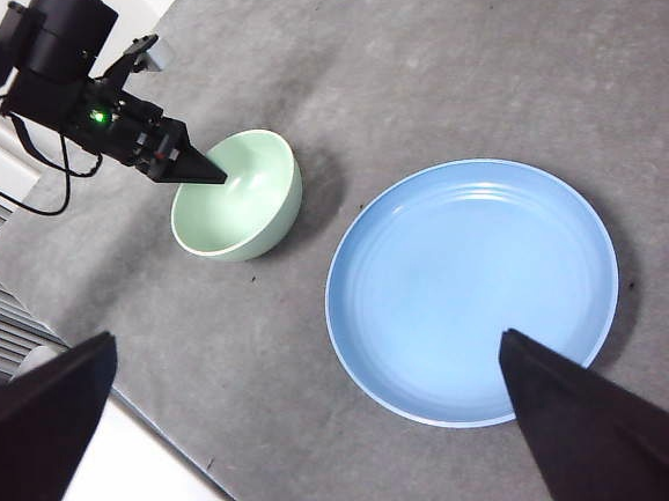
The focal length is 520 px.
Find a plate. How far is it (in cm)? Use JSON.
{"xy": [472, 288], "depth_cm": 37.4}
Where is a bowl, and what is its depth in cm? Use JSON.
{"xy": [240, 199], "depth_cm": 53.4}
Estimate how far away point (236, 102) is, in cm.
64.0
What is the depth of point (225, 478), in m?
0.40
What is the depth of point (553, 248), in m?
0.36
